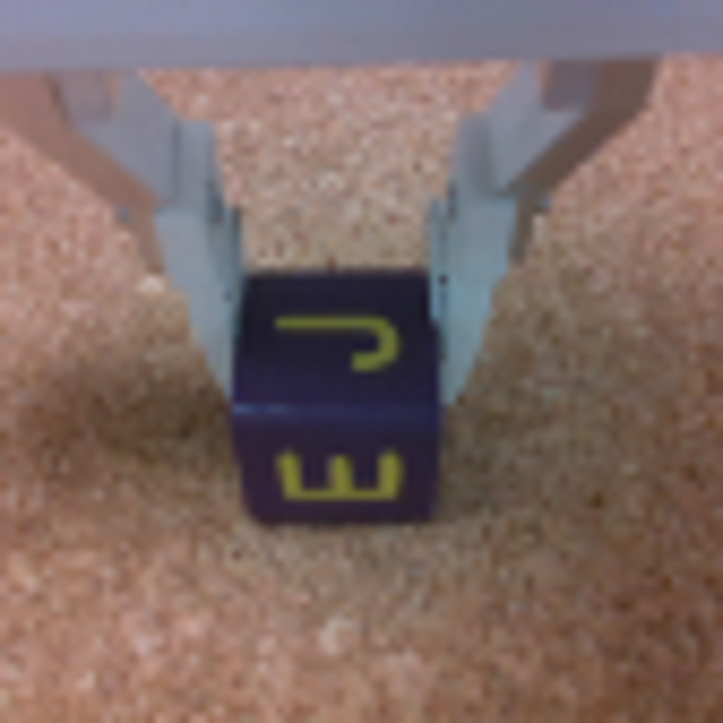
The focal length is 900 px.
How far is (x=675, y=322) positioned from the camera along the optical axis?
20.1cm

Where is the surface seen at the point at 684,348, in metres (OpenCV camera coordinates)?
(0.068, -0.003, 0.196)

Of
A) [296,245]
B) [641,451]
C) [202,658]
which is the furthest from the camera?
[296,245]

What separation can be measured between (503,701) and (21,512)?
99mm

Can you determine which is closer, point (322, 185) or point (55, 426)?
point (55, 426)

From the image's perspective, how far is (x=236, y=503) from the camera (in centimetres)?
17.9

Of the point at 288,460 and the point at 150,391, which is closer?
the point at 288,460

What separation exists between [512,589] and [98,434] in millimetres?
90

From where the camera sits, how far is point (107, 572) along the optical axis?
0.171m

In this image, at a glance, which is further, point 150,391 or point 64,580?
point 150,391

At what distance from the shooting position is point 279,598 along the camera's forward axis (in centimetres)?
16.6

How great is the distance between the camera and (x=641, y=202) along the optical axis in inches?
8.87

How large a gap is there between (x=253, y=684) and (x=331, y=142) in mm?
146

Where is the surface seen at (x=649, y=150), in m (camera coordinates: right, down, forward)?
(0.073, -0.055, 0.237)

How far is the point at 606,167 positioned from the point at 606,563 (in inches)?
4.38

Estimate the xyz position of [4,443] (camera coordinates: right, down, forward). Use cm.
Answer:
(-7.6, 1.7, 19.0)

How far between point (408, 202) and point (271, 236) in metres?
0.036

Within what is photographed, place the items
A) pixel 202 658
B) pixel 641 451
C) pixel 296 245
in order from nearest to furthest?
pixel 202 658 → pixel 641 451 → pixel 296 245

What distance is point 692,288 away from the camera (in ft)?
0.679

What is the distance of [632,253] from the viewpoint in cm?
21.4

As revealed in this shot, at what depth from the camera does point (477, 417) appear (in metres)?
0.188

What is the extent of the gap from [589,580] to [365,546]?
4.1 cm

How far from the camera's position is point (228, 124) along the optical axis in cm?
25.2
